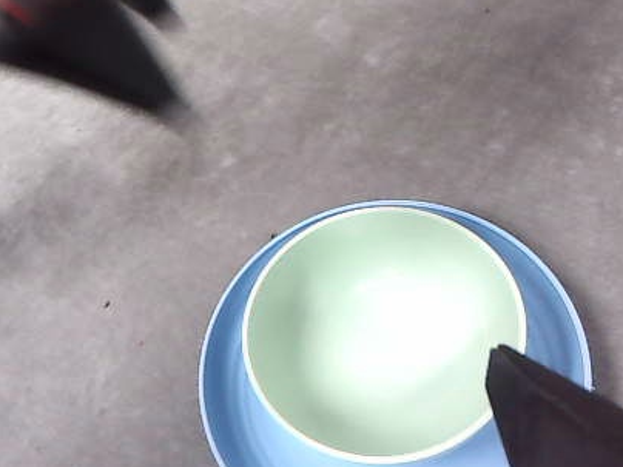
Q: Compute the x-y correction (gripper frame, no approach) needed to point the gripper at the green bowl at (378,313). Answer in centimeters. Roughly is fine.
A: 8 to the right / 13 down
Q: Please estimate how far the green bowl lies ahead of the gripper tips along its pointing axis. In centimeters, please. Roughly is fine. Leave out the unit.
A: 24
